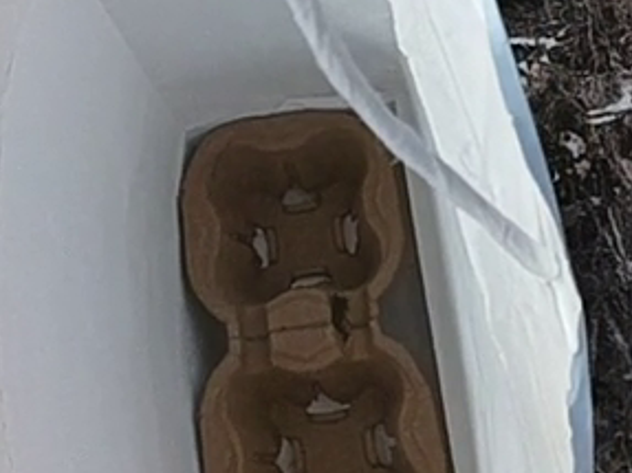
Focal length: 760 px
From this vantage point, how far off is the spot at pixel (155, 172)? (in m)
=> 0.330 meters.
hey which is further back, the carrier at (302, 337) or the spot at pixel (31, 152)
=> The carrier at (302, 337).
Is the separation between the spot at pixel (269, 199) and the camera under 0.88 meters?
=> Yes.
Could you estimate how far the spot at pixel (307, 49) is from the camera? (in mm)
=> 316 millimeters.
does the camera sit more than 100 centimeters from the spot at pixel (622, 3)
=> No.
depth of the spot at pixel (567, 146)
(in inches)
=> 15.6 inches.
